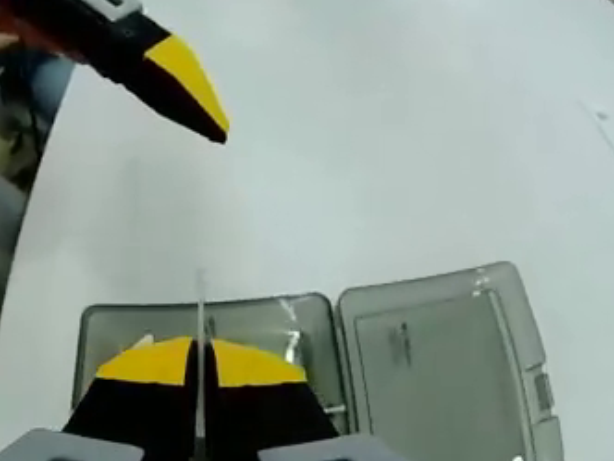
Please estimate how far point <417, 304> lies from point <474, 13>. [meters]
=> 0.463 meters
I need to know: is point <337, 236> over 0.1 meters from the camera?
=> yes
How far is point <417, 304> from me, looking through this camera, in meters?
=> 0.201 meters
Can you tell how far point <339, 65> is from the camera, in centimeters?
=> 35.6 centimeters
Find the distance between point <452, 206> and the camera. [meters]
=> 0.274 meters
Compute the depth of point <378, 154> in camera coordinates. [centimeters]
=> 29.5 centimeters
